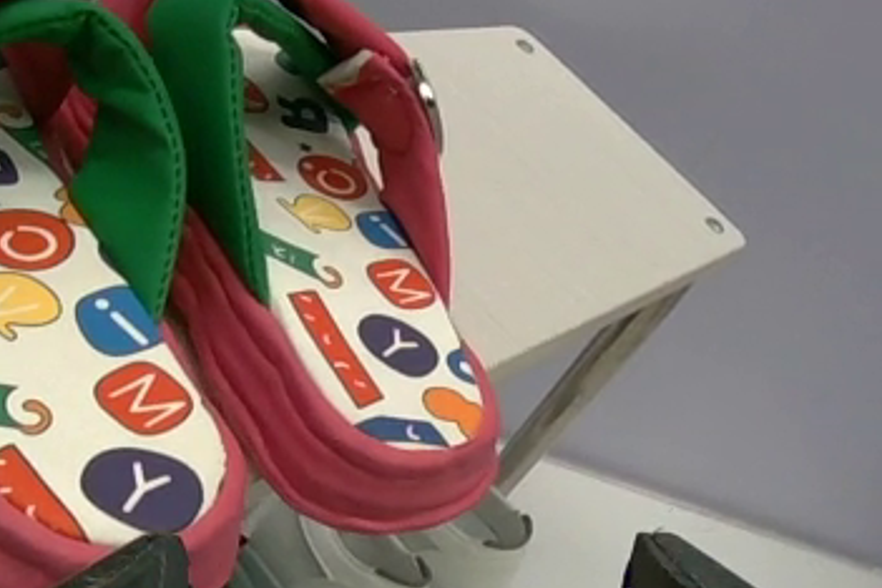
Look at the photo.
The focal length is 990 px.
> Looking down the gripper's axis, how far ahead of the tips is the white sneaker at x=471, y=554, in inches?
Approx. 9.5 in
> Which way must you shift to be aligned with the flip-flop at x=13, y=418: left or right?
Left
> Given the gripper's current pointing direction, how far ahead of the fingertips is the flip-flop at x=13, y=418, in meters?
Approx. 0.059 m
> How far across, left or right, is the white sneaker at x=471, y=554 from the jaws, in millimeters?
21 mm to the right
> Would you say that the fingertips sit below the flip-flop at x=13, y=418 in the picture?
Yes
